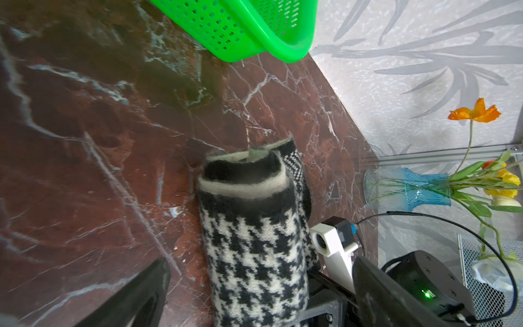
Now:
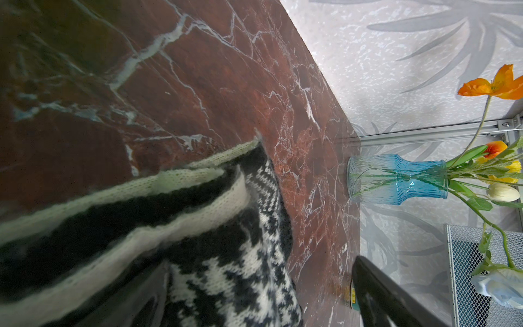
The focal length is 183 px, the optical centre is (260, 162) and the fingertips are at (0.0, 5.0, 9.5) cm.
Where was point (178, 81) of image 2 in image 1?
[264, 103]
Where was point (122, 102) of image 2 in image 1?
[246, 110]
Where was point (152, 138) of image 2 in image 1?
[254, 127]
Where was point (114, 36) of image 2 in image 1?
[245, 84]
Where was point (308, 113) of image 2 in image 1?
[329, 128]
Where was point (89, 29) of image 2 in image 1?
[239, 82]
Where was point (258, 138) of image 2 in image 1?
[290, 136]
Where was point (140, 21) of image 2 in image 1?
[253, 77]
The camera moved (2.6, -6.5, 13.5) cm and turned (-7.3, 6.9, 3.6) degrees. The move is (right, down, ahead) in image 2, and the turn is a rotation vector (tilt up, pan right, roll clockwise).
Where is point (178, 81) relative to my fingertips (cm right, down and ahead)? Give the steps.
Same point in image 1: (264, 103)
Lens distortion: small
Without the rotation = (264, 103) rotated by (7.3, -6.9, -3.6) degrees = (237, 76)
Shift in x = 237 - 178 = 59 px
Pixels from centre = 237 - 260 = -23 px
Depth = (focal length * move right - pixels from centre * move ahead) / shift = (183 * 2.6 - (-23) * 13.5) / 59 = (475.8 - (-310.5)) / 59 = 786.3 / 59 = 13.3 cm
Right of the camera ≈ -5.9 cm
Down from the camera ≈ -5.5 cm
From the fingertips = (right, down, depth) - fingertips = (-5.9, -5.5, 13.3) - (0.0, 5.0, 9.5) = (-5.9, -10.5, 3.8) cm
Would closing now pinch that exact spot? no
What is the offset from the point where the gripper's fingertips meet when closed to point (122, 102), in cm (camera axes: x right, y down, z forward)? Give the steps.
Same point in image 1: (246, 110)
Lens distortion: small
Without the rotation = (246, 110) rotated by (7.3, -6.9, -3.6) degrees = (218, 84)
Shift in x = 218 - 122 = 96 px
Pixels from centre = 218 - 260 = -42 px
Depth = (focal length * move right - pixels from centre * move ahead) / shift = (183 * 2.6 - (-42) * 13.5) / 96 = (475.8 - (-567)) / 96 = 1042.8 / 96 = 10.9 cm
Right of the camera ≈ -8.3 cm
Down from the camera ≈ -3.3 cm
From the fingertips = (right, down, depth) - fingertips = (-8.3, -3.3, 10.9) - (0.0, 5.0, 9.5) = (-8.3, -8.3, 1.4) cm
Would closing now pinch that exact spot? no
